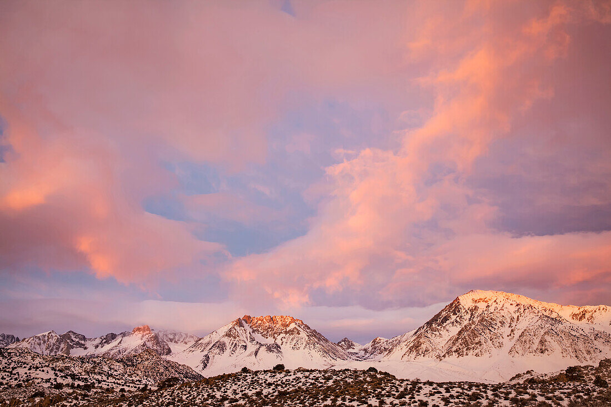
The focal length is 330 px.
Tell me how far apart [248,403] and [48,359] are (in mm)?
58062

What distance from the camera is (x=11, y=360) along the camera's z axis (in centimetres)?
6631

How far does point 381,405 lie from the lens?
32156mm

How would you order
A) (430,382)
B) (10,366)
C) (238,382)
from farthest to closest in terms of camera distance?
(10,366) > (238,382) > (430,382)

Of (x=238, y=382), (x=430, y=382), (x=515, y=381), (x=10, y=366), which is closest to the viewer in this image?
(x=430, y=382)

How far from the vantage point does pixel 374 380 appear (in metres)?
43.8

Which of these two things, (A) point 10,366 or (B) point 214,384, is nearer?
(B) point 214,384

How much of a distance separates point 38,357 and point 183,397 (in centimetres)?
4754

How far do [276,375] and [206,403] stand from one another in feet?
42.3

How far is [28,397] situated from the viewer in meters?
53.2

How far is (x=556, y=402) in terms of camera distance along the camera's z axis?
98.3 ft

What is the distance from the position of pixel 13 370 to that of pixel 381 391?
7047 centimetres

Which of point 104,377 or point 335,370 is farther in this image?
point 104,377

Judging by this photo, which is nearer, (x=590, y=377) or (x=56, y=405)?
(x=590, y=377)

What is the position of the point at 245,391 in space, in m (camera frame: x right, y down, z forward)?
(-8.16, 25.41, 44.22)

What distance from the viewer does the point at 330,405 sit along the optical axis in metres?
33.9

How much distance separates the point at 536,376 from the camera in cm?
6512

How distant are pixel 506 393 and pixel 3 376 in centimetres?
8127

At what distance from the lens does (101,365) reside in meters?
73.4

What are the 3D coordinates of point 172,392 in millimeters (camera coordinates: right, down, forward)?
(-19571, 27783, 48062)

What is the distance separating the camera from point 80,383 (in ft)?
204

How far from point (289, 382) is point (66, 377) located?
48418mm

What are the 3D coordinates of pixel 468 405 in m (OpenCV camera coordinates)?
(15.17, 18.82, 30.41)
